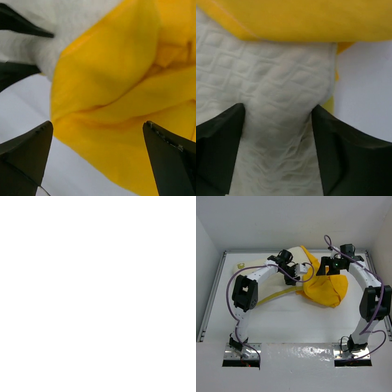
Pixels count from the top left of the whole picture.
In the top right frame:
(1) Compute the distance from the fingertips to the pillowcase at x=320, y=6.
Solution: ~82 millimetres
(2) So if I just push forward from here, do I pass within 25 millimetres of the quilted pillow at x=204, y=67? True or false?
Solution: false
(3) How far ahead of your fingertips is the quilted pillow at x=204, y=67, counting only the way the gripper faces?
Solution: ~18 millimetres
